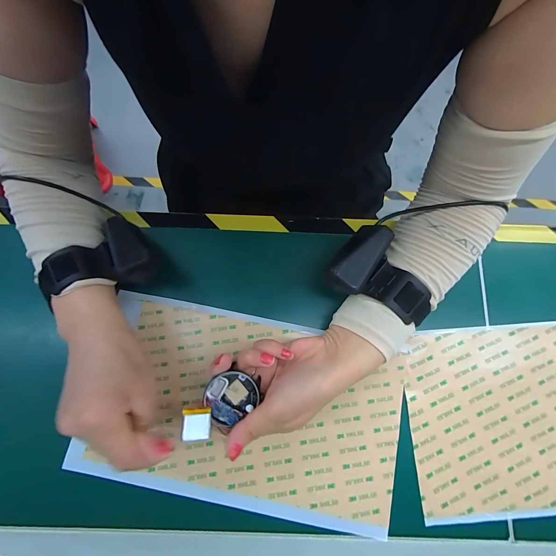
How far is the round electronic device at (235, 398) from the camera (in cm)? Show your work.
Edge pixels: (211, 418), (259, 376)
Real size ≈ 5.2 cm
Apparent size = sqrt((259 - 211)^2 + (418 - 376)^2) = 64 px
Focal length ≈ 300 px
Distance = focal length * real size / apparent size = 300 * 5.2 / 64 = 24.4 cm
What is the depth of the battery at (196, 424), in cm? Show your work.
Edge pixels: (196, 407), (196, 441)
Real size ≈ 2.6 cm
Apparent size = 441 - 407 = 34 px
Distance = focal length * real size / apparent size = 300 * 2.6 / 34 = 22.9 cm
